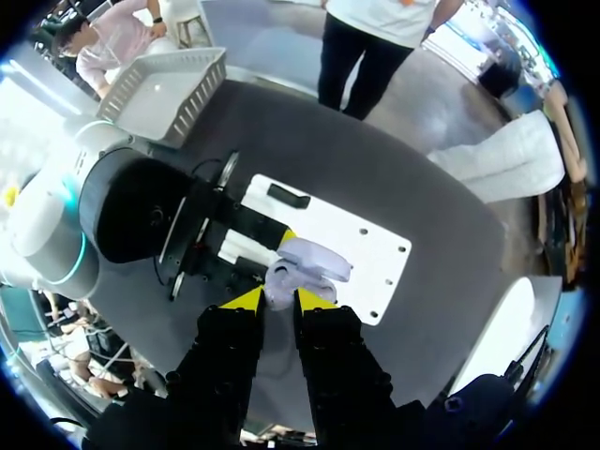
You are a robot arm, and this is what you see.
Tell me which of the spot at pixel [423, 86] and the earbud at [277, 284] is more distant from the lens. the spot at pixel [423, 86]
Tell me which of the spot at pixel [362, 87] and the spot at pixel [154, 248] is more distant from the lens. the spot at pixel [362, 87]
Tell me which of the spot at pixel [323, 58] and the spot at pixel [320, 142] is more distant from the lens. the spot at pixel [323, 58]
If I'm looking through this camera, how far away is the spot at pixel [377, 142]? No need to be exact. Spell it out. thirty-two centimetres
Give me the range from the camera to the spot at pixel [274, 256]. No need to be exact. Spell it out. thirty centimetres
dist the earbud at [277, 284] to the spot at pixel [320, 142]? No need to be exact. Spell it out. twenty-eight centimetres
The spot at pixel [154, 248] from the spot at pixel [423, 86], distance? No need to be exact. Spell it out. one hundred ninety-three centimetres
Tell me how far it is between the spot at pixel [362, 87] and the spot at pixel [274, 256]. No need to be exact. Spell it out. eighty-two centimetres
